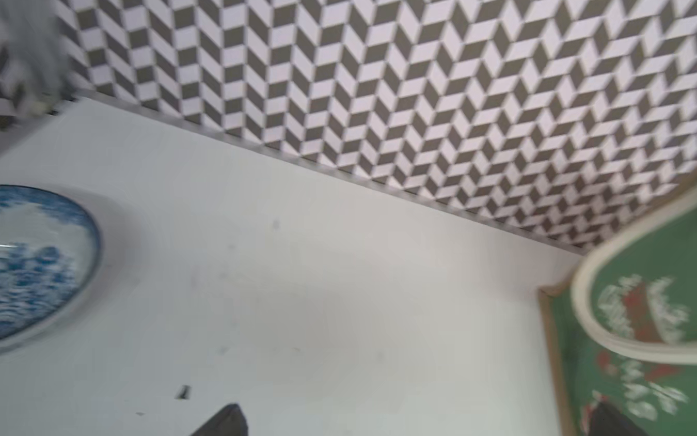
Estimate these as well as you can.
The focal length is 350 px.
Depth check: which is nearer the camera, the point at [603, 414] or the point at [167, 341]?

The point at [603, 414].

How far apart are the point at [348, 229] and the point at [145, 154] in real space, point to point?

24.3 cm.

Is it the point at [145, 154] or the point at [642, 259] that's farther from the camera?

The point at [145, 154].

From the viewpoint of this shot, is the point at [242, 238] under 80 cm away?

Yes.

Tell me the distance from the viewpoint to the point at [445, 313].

37.1 cm.

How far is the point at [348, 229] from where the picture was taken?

41.3 cm.

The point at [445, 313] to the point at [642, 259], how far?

19.0 cm.

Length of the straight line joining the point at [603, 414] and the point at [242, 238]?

34.6 cm.

